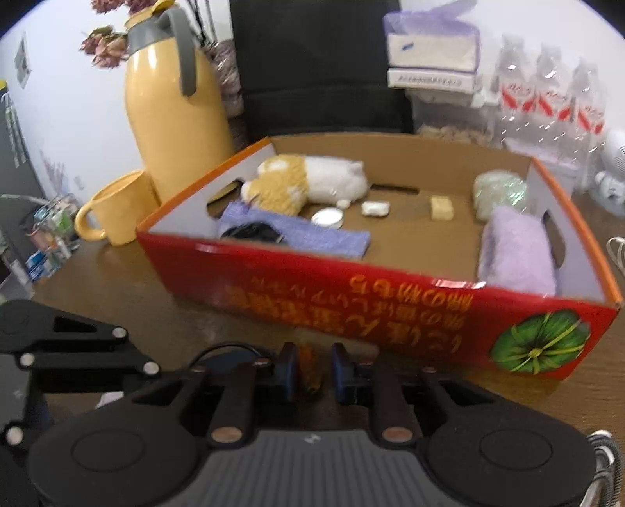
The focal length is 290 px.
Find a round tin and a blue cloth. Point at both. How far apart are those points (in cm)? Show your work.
Round tin: at (328, 217), depth ≈ 27.0 cm
Blue cloth: at (297, 234), depth ≈ 24.4 cm
Offset in the image plane ≈ 3.5 cm
Depth offset = 27.0 - 24.4 = 2.6 cm
Distance = √(offset in the image plane² + depth offset²) = √(3.5² + 2.6²) = 4.4 cm
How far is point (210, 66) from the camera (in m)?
0.29
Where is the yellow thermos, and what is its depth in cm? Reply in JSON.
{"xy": [172, 109], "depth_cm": 27.5}
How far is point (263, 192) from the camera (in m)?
0.26
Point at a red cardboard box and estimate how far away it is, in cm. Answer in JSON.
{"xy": [352, 296], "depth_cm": 14.1}
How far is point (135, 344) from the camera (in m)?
0.20
